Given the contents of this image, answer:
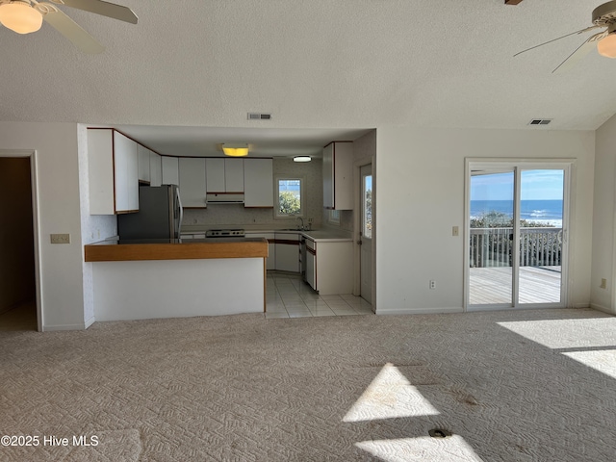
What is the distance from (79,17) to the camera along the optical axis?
142 inches

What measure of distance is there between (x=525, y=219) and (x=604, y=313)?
4.93 ft

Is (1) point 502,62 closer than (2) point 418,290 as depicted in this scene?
Yes

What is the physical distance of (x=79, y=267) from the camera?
5031 mm

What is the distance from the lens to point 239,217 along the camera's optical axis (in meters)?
9.00

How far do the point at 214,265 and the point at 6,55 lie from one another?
9.74 feet

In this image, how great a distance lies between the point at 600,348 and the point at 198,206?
21.6 feet

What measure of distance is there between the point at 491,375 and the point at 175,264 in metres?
3.71

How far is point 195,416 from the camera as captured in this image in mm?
3006

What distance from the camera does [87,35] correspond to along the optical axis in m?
2.70

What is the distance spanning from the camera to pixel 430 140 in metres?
5.55

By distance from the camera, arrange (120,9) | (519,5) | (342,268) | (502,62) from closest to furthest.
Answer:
(120,9)
(519,5)
(502,62)
(342,268)

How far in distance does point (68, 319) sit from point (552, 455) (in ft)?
15.7

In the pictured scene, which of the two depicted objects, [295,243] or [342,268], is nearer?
[342,268]

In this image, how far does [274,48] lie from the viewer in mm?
4062

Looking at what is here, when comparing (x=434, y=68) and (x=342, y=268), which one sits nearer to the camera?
(x=434, y=68)

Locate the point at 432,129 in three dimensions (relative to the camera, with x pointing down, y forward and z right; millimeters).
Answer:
(-1249, 5547, 1533)

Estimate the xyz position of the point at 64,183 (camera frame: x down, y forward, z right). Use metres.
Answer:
(-0.52, 4.93, -2.67)

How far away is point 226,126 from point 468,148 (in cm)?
297

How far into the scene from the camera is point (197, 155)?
8250mm

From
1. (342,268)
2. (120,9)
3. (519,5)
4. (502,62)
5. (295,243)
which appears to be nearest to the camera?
(120,9)

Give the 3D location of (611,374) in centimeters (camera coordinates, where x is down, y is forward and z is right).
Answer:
(117, 366, 247)

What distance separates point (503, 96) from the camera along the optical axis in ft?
16.5
